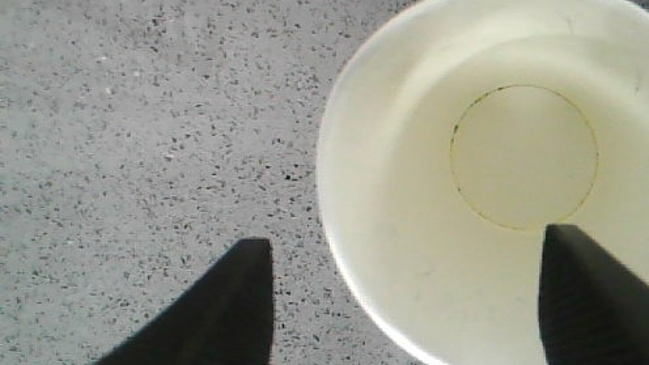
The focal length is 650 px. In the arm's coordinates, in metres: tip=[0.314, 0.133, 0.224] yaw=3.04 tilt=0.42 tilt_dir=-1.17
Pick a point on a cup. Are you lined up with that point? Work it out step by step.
Cup: pixel (518, 105)
Going straight down, the gripper lands at: (475, 182)
Offset right in the image ≈ 0.018 m
Offset up in the image ≈ 0.032 m
Image right, in the arm's axes = (cos(yaw), sin(yaw)) = (cos(3.04), sin(3.04)) = (-0.995, 0.101)
Image up, in the arm's axes = (-sin(yaw), cos(yaw)) = (-0.101, -0.995)
Move = offset right × image right + offset up × image up = 0.018 × (-0.995, 0.101) + 0.032 × (-0.101, -0.995) = (-0.021, -0.030) m
New position = tip + move = (0.314, 0.133) + (-0.021, -0.030) = (0.293, 0.103) m
Length of the move = √((-0.021)² + (-0.030)²) = 0.037 m
Lined up (within 0.02 m)? 0.037 ≥ 0.02, so no
